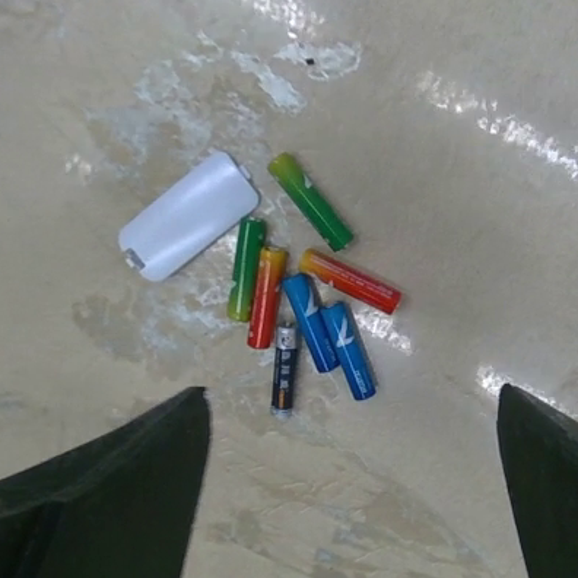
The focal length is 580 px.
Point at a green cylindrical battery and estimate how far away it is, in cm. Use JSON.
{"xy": [311, 203], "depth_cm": 22.4}
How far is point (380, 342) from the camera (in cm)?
24.6
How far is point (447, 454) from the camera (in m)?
0.258
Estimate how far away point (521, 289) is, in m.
0.231
